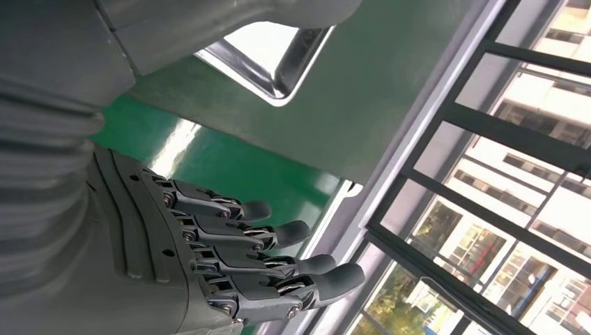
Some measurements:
Give me the range from the camera to point (465, 166). Roughly is fine.
237cm
Report the depth value at point (457, 211). Roughly is fine.
235cm
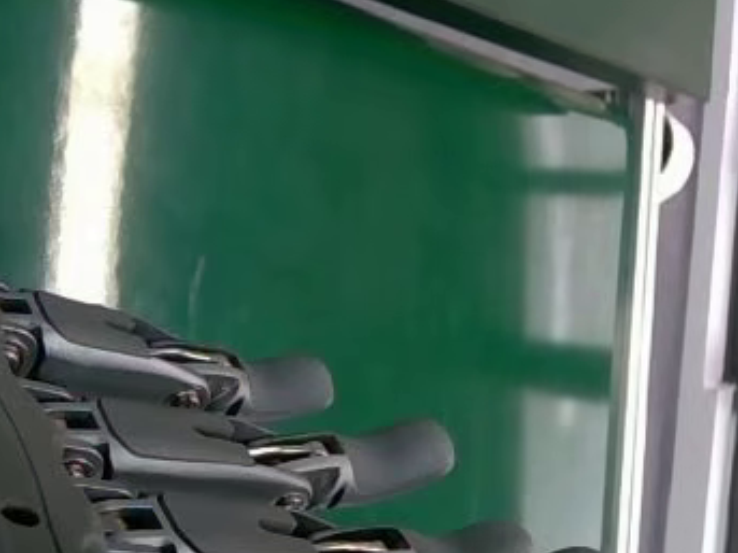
Give me the range from the camera to point (467, 353). Roughly is fine.
57cm
Report the depth value at point (452, 306). Roughly is fine.
56cm
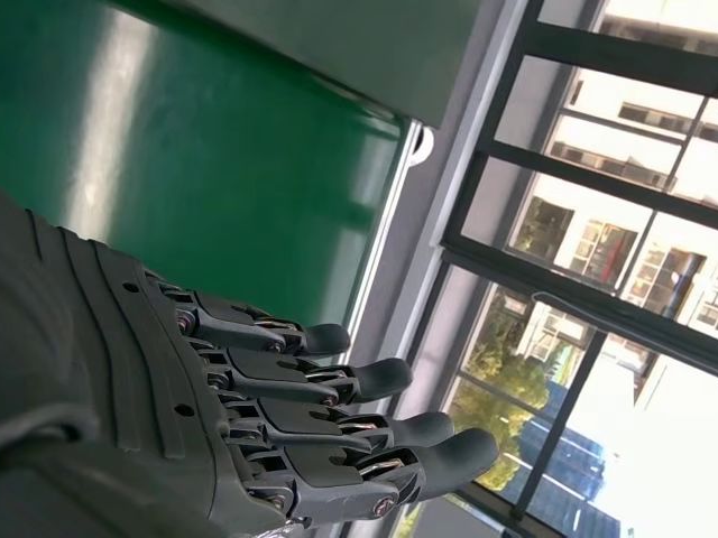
Give me the range from the camera to point (589, 105). Roughly is fine.
243cm
Report the depth value at point (597, 183). Roughly is fine.
241cm
